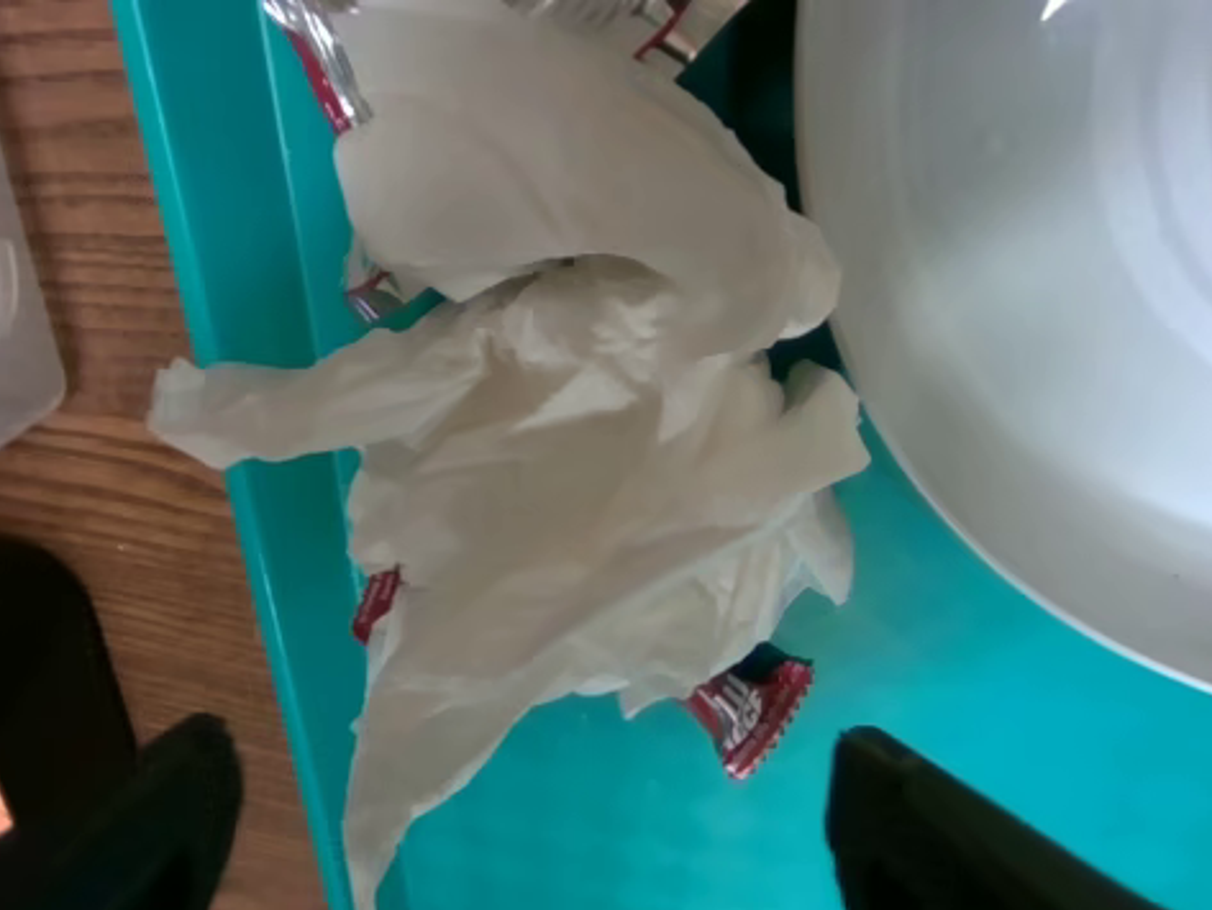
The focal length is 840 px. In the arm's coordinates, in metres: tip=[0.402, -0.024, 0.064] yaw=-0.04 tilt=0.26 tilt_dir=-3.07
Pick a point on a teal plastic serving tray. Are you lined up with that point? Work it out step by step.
Teal plastic serving tray: pixel (1185, 785)
Where the gripper would land: (535, 736)
Gap right in the picture ≈ 0.106 m
Gap up in the picture ≈ -0.048 m
Picture right, in the arm's axes = (cos(yaw), sin(yaw)) = (cos(-0.04), sin(-0.04)) = (0.999, -0.040)
Picture up, in the arm's axes = (-sin(yaw), cos(yaw)) = (0.040, 0.999)
Move = gap right · picture right + gap up · picture up = 0.106 · (0.999, -0.040) + (-0.048) · (0.040, 0.999) = (0.104, -0.052) m
Goal = tip + move = (0.402, -0.024) + (0.104, -0.052) = (0.506, -0.076) m
Distance to move = √(0.104² + (-0.052)²) = 0.116 m
Lined up (within 0.02 m)? 0.116 ≥ 0.02, so no
